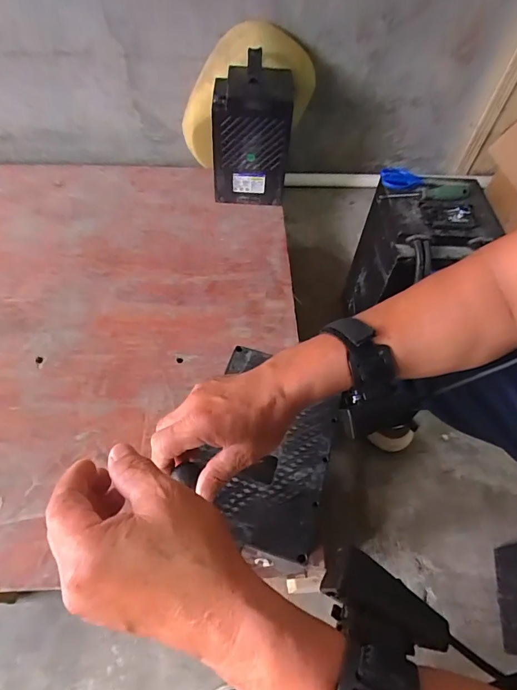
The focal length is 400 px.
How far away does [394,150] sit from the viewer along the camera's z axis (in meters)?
1.226

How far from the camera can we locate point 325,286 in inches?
40.00

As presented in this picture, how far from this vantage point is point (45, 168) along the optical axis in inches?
41.38

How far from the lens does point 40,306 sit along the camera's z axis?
83.7cm

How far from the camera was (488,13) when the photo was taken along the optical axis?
962 mm

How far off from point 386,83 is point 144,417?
107.7 centimetres

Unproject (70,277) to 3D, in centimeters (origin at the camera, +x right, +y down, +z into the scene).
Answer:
(-41.1, -14.8, 87.6)

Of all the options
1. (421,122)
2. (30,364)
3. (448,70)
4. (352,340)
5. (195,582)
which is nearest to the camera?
(195,582)

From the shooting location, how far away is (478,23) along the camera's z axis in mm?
971

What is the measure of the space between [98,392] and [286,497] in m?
0.406

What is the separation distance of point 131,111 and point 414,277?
34.58 inches

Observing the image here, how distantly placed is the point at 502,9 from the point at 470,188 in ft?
1.994

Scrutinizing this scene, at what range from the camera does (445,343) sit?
339mm

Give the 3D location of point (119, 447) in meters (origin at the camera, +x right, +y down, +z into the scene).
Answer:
(-0.091, 0.067, 0.262)

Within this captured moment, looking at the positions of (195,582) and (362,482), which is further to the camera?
(362,482)

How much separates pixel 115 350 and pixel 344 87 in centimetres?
90.4

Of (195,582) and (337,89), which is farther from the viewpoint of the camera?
(337,89)

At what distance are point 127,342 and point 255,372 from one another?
509mm

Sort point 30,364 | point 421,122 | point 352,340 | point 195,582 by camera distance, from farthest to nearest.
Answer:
point 421,122
point 30,364
point 352,340
point 195,582

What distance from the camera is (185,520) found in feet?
0.705

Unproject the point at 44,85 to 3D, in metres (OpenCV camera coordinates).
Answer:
(-0.546, -0.660, 1.022)

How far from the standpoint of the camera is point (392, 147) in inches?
48.05

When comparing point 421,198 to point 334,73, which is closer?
point 421,198
